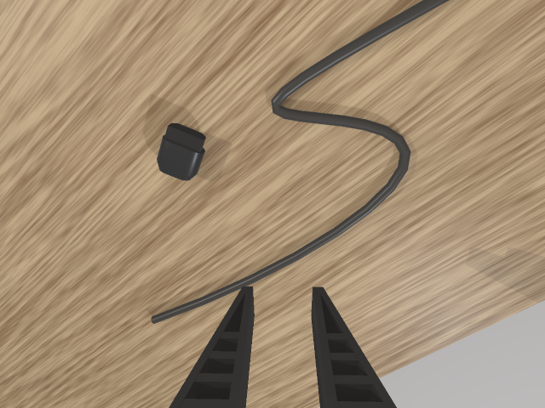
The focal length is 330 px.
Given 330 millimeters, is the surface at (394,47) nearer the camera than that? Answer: Yes.
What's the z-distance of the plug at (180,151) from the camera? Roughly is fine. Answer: ~212 millimeters.
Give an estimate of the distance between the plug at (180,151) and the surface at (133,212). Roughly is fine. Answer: ~73 millimeters.
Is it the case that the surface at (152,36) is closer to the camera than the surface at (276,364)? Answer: Yes.
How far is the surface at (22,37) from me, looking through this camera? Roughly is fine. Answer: ~200 millimeters.
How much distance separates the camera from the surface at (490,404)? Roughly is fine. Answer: ~502 millimeters.
